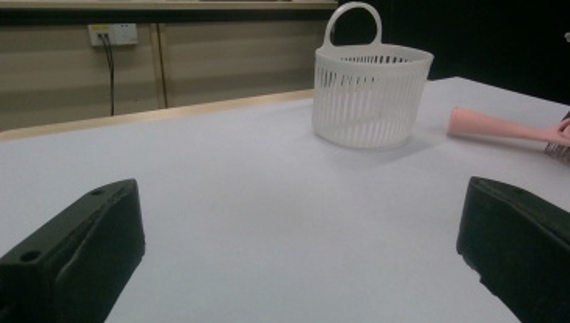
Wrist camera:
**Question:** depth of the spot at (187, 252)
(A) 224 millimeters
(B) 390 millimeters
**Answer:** A

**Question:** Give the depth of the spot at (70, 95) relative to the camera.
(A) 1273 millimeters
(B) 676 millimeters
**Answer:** A

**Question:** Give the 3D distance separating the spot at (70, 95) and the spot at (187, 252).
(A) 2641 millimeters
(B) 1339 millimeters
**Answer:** B

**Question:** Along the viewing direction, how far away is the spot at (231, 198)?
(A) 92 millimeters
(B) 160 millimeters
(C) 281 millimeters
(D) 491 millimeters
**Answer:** C

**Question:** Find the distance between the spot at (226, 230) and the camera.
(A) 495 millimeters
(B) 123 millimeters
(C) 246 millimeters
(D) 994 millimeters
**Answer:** C

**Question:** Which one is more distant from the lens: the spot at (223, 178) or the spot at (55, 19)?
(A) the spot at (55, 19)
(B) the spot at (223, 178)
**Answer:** A

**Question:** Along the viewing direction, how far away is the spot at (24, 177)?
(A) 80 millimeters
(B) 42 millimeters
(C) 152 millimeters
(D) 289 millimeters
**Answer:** D

